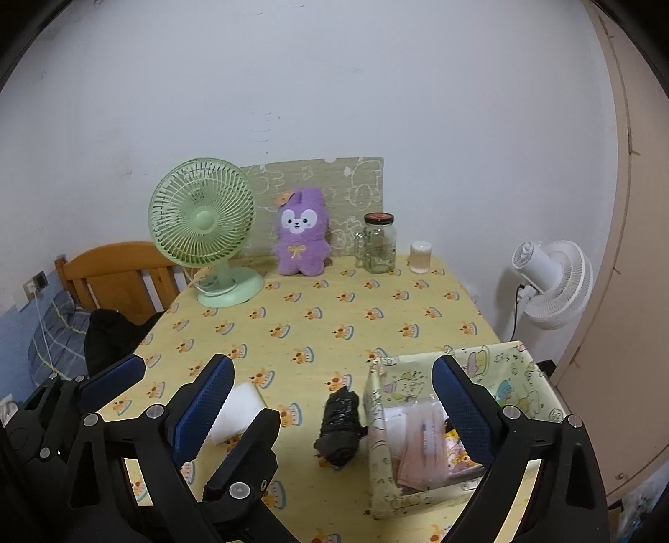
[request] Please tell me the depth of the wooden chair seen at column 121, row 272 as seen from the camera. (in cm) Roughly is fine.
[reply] about 74 centimetres
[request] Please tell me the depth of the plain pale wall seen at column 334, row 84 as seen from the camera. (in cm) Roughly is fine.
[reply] about 51 centimetres
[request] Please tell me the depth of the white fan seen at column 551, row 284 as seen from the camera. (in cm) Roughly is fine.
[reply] about 55 centimetres
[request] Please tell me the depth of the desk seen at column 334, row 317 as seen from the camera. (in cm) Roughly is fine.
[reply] about 49 centimetres
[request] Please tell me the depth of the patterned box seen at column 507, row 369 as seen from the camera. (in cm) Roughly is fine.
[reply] about 26 centimetres
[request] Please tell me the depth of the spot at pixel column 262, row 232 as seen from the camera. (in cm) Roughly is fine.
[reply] about 71 centimetres
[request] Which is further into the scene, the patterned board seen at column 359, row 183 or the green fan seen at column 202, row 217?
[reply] the patterned board
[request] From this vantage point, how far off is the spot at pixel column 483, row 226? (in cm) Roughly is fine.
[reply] about 68 centimetres
